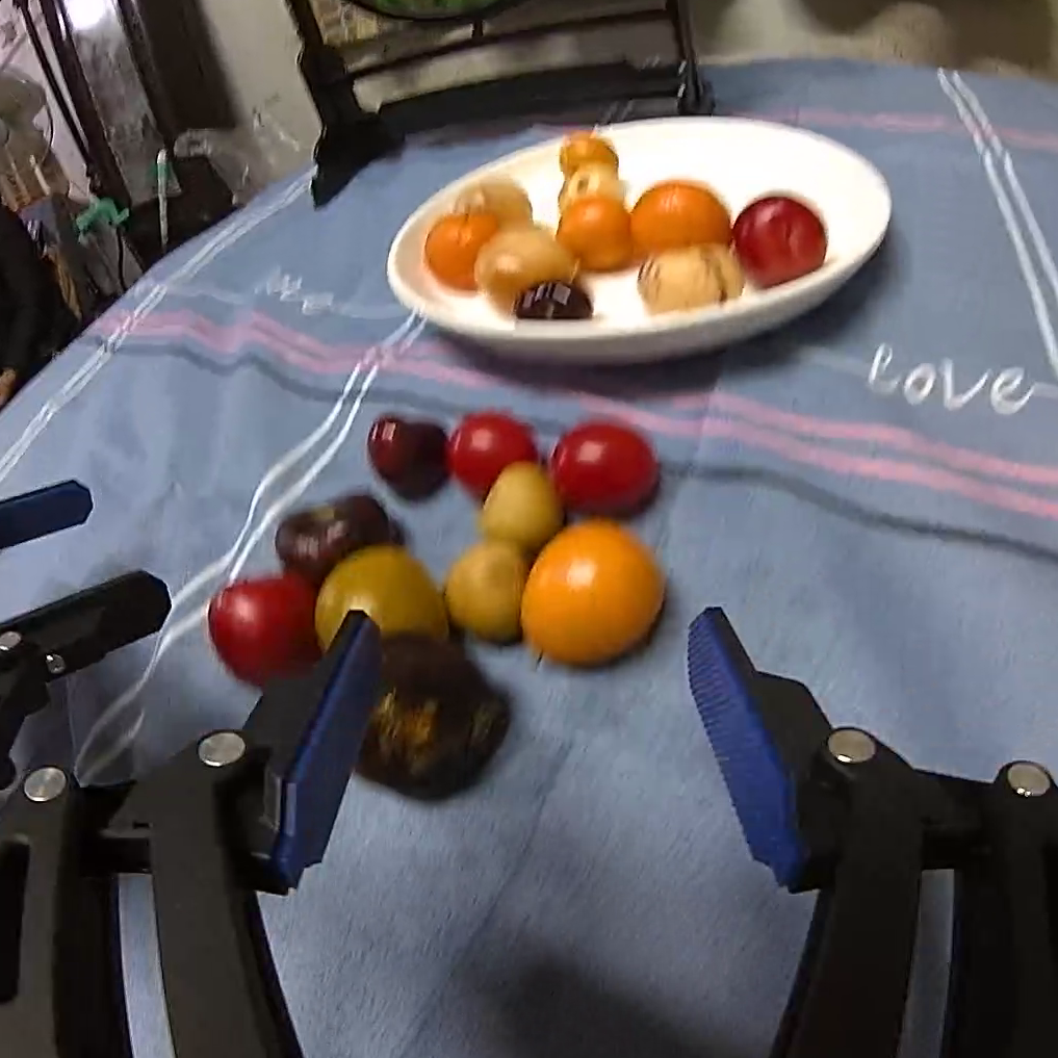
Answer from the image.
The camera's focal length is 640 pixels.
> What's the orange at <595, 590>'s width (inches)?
1.4
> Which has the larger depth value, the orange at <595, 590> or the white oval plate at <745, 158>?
white oval plate
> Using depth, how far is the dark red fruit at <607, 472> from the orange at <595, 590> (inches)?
1.8
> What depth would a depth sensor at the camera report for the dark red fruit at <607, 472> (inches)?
7.5
